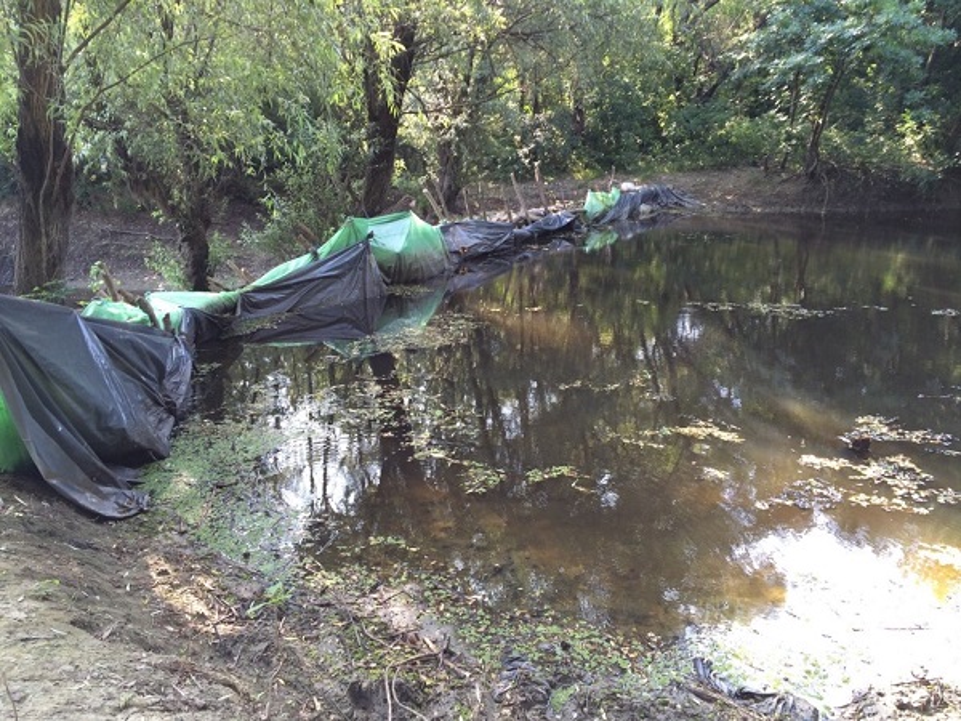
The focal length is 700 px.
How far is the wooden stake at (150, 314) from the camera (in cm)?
591.6
